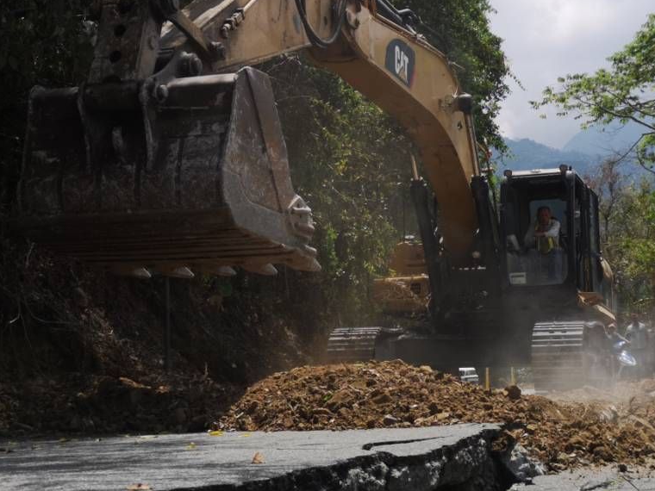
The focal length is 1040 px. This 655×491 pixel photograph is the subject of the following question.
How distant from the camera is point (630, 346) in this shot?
57.4ft

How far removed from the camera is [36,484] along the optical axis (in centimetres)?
317

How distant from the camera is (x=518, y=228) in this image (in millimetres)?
11652

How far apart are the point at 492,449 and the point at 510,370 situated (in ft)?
21.5

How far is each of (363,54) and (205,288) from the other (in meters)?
5.08

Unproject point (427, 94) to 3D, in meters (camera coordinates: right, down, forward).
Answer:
(0.97, -1.46, 10.03)

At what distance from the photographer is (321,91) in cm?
1434

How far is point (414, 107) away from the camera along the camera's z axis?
9895 mm

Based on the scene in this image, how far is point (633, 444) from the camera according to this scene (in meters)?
5.93

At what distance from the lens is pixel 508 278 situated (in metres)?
11.4

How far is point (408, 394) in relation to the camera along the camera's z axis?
247 inches

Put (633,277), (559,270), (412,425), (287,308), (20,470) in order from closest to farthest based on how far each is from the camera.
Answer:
(20,470)
(412,425)
(559,270)
(287,308)
(633,277)

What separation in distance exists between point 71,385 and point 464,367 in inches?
168

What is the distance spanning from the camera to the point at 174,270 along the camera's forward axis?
6772 millimetres

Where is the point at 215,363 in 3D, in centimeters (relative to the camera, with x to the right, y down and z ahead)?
(-127, 134, 1199)

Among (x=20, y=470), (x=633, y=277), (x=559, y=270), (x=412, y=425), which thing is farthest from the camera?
(x=633, y=277)

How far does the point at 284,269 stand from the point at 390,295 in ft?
8.69

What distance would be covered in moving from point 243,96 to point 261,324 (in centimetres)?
828

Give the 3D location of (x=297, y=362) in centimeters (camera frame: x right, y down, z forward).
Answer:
(-39, 157, 1410)

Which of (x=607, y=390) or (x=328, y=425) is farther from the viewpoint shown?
(x=607, y=390)

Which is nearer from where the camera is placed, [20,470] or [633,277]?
[20,470]

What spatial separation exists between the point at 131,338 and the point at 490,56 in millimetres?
14987

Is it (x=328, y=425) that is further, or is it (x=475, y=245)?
(x=475, y=245)
